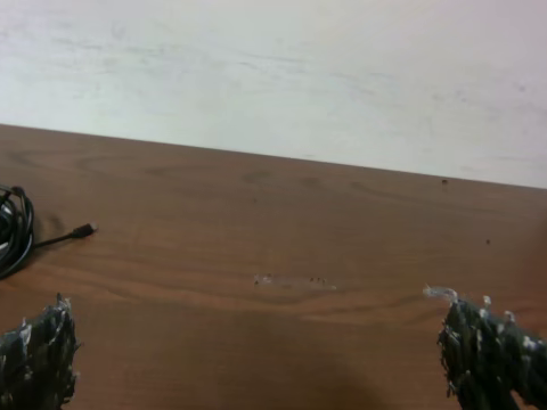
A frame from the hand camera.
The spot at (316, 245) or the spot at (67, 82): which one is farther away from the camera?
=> the spot at (67, 82)
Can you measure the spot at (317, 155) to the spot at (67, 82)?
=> 15.8 inches
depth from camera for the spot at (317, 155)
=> 24.1 inches
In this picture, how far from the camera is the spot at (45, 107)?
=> 21.6 inches
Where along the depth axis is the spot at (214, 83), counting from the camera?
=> 21.5 inches
